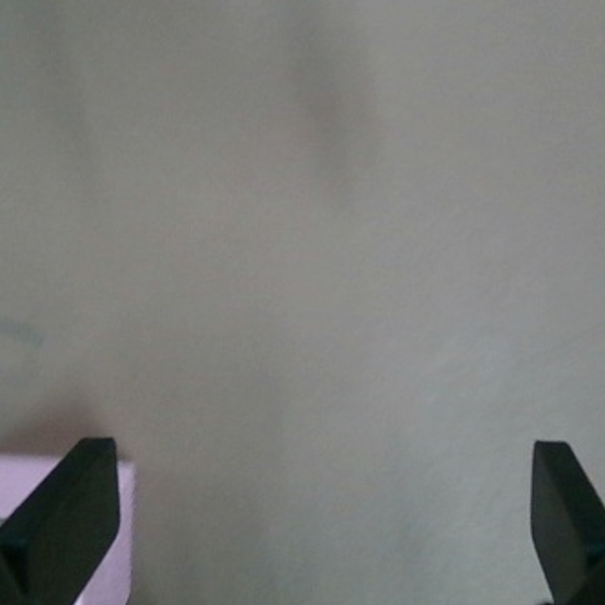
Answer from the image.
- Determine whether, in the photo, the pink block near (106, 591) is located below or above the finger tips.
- Below.
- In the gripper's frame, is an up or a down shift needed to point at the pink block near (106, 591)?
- Down.
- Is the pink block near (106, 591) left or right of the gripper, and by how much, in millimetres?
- 87 mm to the left.
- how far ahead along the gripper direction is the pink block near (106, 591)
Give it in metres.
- ~0.086 m.
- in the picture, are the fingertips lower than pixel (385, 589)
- No.
